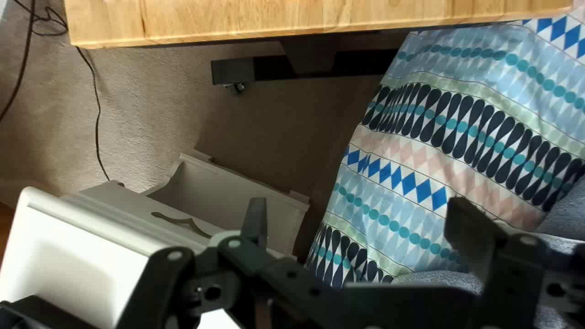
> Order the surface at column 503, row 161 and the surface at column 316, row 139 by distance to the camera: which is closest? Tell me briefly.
The surface at column 503, row 161, by the look of it.
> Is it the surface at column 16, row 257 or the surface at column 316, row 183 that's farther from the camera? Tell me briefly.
The surface at column 316, row 183 is further away.
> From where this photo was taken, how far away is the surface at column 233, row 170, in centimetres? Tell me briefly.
Close to 117.6 cm.
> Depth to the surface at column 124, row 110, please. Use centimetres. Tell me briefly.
It's roughly 118.2 cm from the lens.
